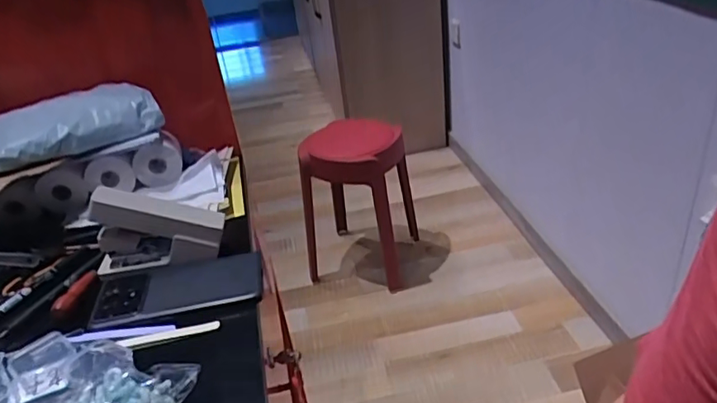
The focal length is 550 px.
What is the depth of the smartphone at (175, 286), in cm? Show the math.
Opposite edges: (93, 306), (262, 273)
True size across the line of sight: about 17.2 cm
Apparent size = sqrt((262 - 93)^2 + (306 - 273)^2) = 172 px
Distance = focal length * true size / apparent size = 550 * 17.2 / 172 = 55.0 cm
